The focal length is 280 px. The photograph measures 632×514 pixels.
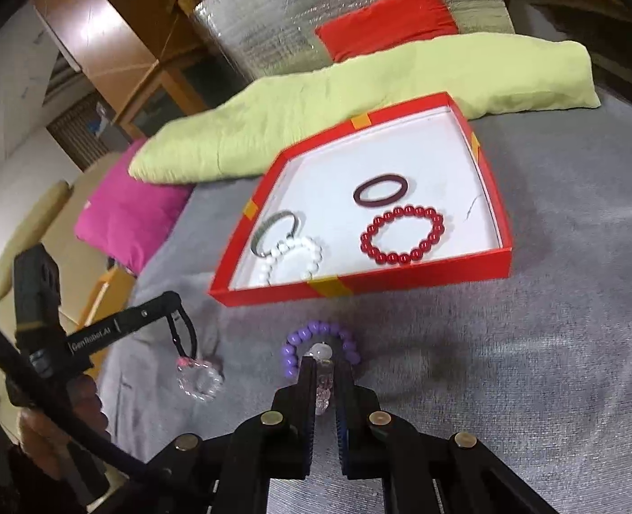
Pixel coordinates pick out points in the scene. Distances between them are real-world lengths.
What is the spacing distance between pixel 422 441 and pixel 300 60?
1.08 meters

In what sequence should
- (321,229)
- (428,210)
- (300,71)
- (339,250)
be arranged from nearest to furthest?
(428,210), (339,250), (321,229), (300,71)

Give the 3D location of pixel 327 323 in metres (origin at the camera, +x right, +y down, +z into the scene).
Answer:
(0.008, 0.047, 0.190)

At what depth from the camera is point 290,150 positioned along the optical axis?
1.343ft

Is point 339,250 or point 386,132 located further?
point 386,132

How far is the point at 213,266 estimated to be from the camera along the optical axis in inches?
13.87

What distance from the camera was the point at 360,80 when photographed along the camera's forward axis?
1.174ft

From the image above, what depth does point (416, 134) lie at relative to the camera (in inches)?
11.53

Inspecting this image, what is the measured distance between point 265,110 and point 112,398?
21.58 inches

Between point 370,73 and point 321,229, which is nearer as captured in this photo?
point 321,229

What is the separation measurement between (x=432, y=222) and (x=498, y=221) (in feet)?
0.17

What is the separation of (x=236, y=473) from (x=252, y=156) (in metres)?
0.45

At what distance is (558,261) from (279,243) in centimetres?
24.4

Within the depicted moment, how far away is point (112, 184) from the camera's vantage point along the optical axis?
1.916ft

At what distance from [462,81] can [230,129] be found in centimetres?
38.4

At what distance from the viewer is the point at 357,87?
356 mm

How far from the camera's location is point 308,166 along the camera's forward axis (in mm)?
378

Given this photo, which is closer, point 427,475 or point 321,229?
point 427,475

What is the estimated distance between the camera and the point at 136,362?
312 mm

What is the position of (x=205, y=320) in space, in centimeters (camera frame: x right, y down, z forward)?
(-12.3, 6.8, 28.2)

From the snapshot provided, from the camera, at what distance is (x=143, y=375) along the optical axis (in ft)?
0.93

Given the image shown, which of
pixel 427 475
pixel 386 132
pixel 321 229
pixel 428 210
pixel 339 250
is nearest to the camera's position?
pixel 427 475

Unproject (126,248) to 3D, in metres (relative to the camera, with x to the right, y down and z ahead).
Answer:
(-0.426, -0.033, 0.518)
